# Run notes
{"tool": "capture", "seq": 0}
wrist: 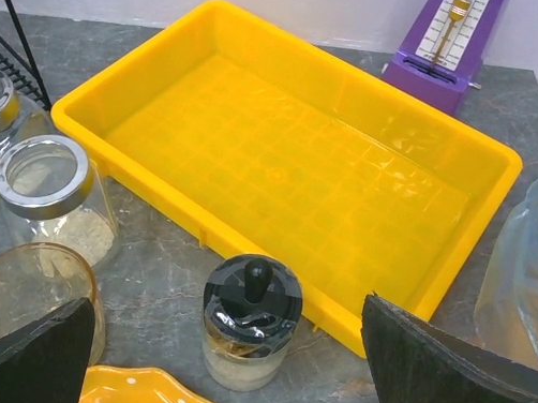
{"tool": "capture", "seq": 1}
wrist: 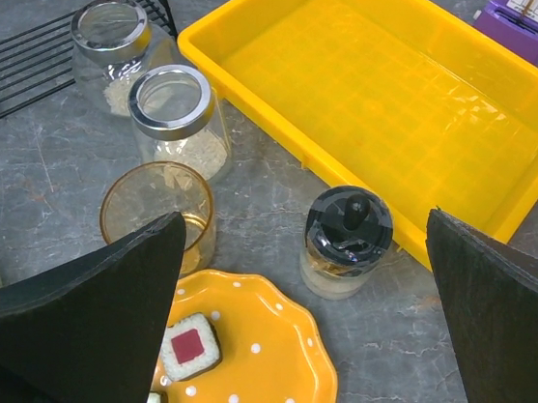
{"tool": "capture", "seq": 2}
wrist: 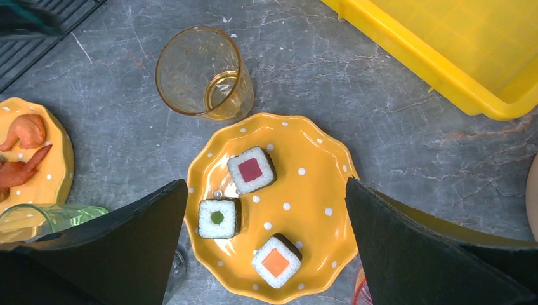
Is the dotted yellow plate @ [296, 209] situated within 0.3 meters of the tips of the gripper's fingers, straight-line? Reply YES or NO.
YES.
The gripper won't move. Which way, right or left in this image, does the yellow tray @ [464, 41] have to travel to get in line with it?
Left.
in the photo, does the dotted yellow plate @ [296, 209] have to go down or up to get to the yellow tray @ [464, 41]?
Up.
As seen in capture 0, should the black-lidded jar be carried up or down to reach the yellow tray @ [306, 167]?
Up.
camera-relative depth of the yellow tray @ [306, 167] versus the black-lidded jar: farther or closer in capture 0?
Farther.
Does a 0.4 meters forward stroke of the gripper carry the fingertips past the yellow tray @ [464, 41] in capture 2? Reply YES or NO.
YES.
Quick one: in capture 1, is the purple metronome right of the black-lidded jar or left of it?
Right.
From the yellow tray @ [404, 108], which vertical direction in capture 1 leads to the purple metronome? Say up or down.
Up.
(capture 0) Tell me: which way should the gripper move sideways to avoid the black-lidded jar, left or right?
Left.
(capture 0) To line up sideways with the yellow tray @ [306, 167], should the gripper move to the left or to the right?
Right.
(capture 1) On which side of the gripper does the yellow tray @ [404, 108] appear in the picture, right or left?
Right.
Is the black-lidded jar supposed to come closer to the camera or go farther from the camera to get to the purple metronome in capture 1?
Farther.
